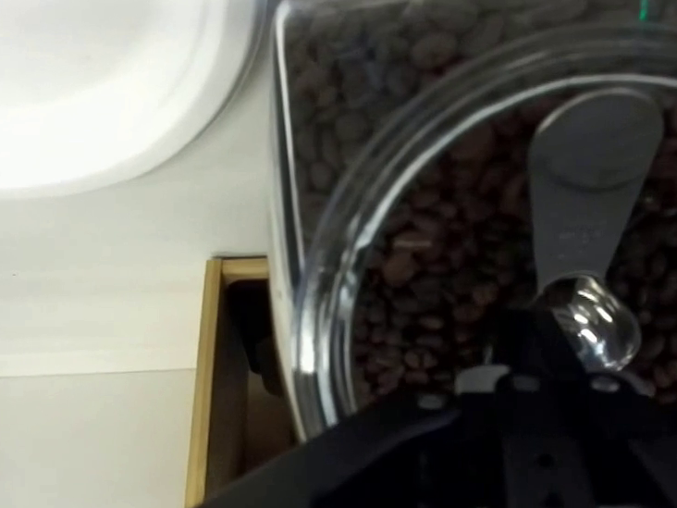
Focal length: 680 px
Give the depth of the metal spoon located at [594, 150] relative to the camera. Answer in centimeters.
14.6 cm
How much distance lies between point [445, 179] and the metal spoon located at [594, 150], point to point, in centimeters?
3.3 cm
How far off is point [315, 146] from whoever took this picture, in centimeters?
16.1 cm
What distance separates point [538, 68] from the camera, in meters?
0.138 m
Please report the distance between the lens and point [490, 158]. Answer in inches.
5.9 in
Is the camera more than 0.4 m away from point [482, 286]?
No
